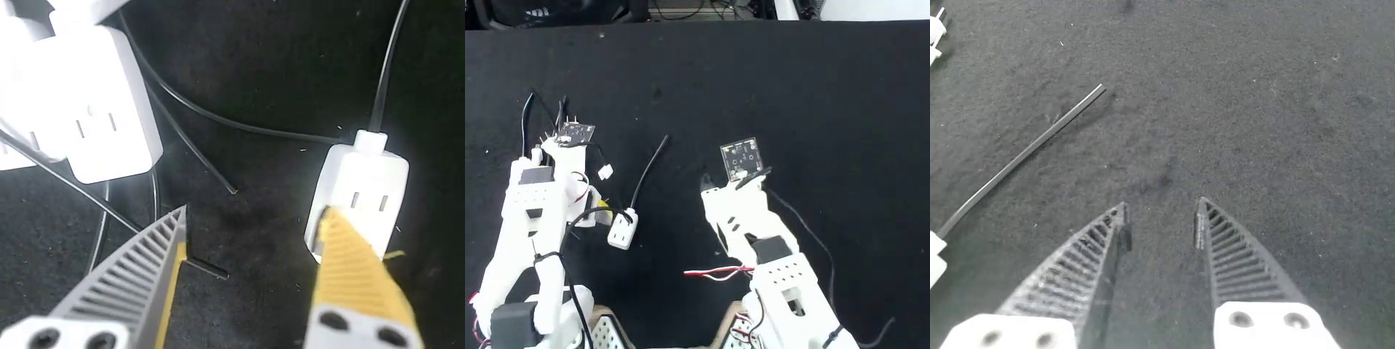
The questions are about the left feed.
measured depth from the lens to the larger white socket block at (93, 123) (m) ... 0.11
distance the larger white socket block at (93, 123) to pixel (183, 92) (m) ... 0.04
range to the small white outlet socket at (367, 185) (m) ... 0.13
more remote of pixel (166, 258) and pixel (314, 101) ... pixel (314, 101)
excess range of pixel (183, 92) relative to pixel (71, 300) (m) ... 0.05
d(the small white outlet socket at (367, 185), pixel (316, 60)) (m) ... 0.05
